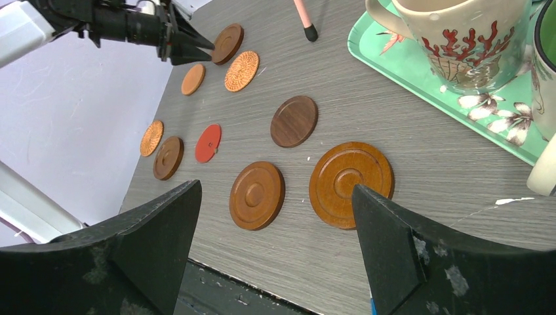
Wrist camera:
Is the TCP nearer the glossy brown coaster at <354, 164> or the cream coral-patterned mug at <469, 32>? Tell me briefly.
Closest is the cream coral-patterned mug.
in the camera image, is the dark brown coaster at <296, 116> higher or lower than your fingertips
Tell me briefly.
In the camera image, the dark brown coaster at <296, 116> appears higher than the fingertips.
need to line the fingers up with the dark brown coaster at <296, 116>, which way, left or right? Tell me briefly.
right
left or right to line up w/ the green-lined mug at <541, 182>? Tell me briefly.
right
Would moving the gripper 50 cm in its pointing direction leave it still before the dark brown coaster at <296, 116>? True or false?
false
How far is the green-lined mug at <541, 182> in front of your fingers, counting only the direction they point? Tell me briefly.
2.3 cm from the fingertips.
